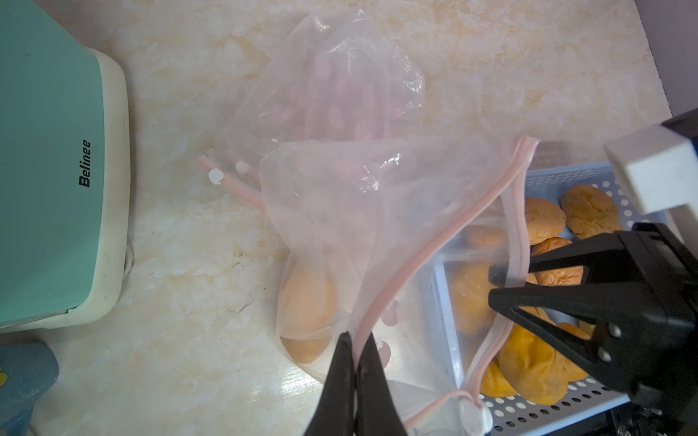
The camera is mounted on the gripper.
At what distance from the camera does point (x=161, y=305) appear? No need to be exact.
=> 0.27 m
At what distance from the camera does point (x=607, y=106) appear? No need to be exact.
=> 0.45 m
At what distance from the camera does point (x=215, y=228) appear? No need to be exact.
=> 0.30 m
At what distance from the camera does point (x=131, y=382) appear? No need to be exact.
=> 0.26 m
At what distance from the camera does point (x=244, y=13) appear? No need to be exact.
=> 0.35 m
